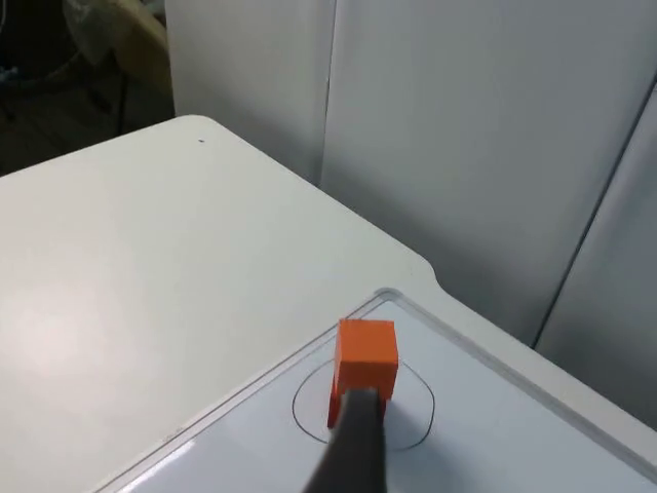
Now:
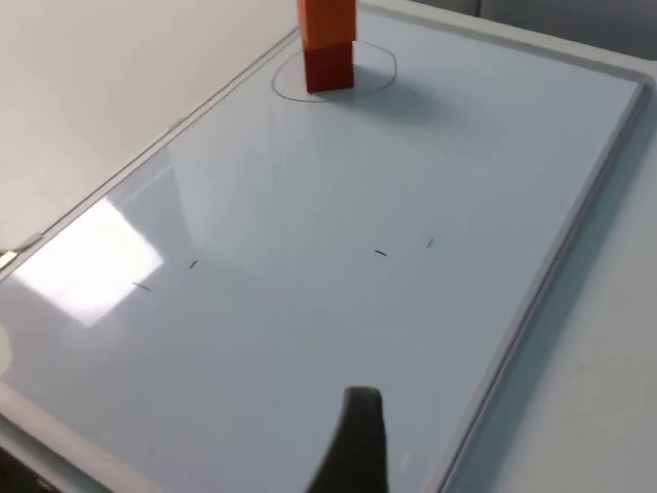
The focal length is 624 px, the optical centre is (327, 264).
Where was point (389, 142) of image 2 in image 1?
out of view
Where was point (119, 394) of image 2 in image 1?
out of view
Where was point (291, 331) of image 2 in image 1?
out of view
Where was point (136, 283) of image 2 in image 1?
out of view
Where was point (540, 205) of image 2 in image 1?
out of view
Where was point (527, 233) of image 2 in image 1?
out of view
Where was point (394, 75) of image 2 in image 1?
[429, 427]
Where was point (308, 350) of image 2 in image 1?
out of view
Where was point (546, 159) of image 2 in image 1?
out of view
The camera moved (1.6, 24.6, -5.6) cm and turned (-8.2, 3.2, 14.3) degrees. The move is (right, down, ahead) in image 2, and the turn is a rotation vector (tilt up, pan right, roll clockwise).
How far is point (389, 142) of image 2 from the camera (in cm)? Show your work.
Same point in image 1: out of view, so can't triangulate
Depth by eye ~ 59.5 cm
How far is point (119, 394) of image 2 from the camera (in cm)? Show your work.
Same point in image 1: out of view, so can't triangulate
Depth by eye ~ 42.8 cm
